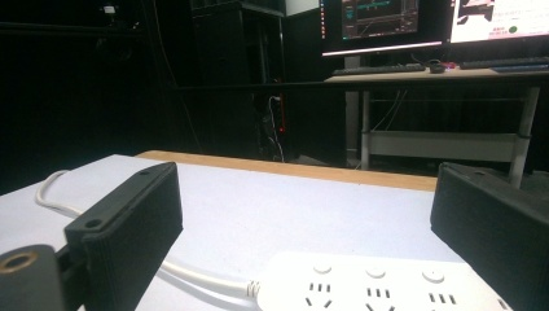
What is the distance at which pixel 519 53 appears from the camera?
4.458 ft

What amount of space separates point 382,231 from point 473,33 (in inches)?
59.01

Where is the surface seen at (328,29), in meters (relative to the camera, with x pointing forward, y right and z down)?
(1.631, 0.315, -0.733)

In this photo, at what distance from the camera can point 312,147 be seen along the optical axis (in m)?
2.386

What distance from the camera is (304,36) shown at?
209.5cm

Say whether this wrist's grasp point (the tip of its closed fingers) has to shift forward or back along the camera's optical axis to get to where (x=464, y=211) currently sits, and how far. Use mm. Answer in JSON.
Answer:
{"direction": "back", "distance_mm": 33}

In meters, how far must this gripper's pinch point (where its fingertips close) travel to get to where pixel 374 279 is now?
0.156

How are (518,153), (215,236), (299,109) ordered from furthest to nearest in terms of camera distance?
1. (299,109)
2. (518,153)
3. (215,236)

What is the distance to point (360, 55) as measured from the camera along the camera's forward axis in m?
1.617

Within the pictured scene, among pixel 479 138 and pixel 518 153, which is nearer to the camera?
pixel 518 153

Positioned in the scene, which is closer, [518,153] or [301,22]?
[518,153]

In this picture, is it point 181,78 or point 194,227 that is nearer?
point 194,227

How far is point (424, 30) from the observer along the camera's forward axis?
4.754ft

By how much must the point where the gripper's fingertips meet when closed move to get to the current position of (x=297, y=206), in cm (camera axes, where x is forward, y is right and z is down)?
(28.1, 2.3, 6.5)

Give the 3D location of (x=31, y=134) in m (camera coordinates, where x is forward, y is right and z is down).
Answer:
(1.133, -0.984, -0.086)

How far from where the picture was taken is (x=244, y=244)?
0.322 m

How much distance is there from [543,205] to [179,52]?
174.7 centimetres

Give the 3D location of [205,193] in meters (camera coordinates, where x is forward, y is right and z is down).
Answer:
(0.457, -0.112, 0.062)

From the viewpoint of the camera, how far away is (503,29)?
1299mm

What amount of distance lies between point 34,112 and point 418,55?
73.65 inches

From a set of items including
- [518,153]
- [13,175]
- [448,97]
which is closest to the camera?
[13,175]

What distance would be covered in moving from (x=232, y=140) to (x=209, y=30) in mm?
669

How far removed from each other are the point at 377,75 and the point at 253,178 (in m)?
1.064

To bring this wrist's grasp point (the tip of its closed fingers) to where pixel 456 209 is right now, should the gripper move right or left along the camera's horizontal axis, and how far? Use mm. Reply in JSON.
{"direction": "right", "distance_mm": 44}

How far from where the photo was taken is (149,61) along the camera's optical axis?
147.9cm

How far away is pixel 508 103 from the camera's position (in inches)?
65.87

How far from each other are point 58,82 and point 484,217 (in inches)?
60.56
